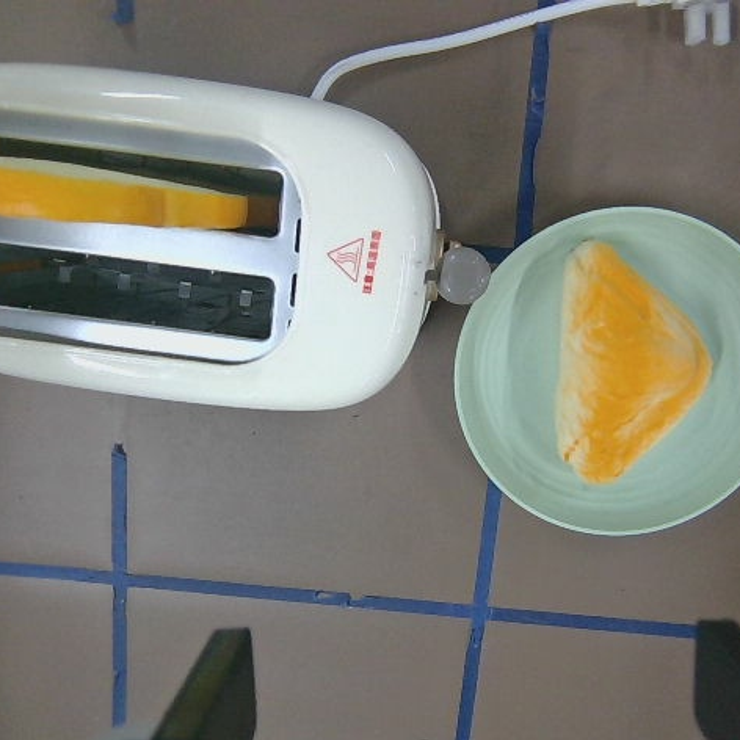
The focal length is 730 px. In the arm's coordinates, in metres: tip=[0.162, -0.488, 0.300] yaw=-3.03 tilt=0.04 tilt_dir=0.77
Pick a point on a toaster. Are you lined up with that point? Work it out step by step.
Toaster: pixel (295, 312)
Spot straight below the gripper: (449, 403)
Error right in the picture ≈ -0.063 m
Error up in the picture ≈ 0.066 m
Picture right, in the arm's axes = (cos(yaw), sin(yaw)) = (cos(-3.03), sin(-3.03)) = (-0.994, -0.111)
Picture up, in the arm's axes = (-sin(yaw), cos(yaw)) = (0.111, -0.994)
Move = error right × picture right + error up × picture up = -0.063 × (-0.994, -0.111) + 0.066 × (0.111, -0.994) = (0.070, -0.059) m
New position = tip + move = (0.162, -0.488) + (0.070, -0.059) = (0.232, -0.547) m
Distance to move = √(0.070² + (-0.059)²) = 0.092 m
Lined up (within 0.02 m)? 0.092 ≥ 0.02, so no
